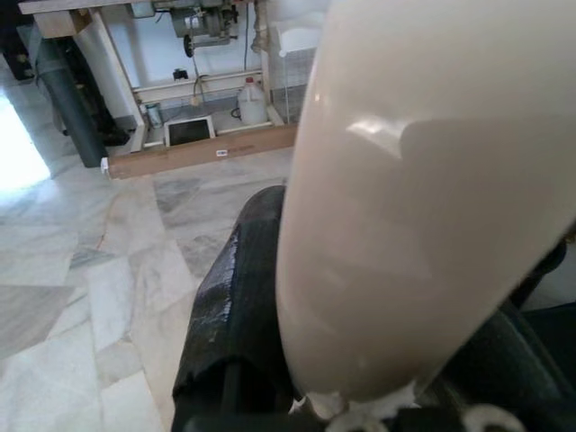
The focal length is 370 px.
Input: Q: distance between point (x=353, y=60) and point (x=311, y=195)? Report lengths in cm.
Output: 2.4cm.
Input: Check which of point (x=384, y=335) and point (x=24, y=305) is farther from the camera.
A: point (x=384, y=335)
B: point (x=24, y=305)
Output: B
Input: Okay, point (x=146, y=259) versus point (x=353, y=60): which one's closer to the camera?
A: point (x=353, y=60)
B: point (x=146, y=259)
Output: A
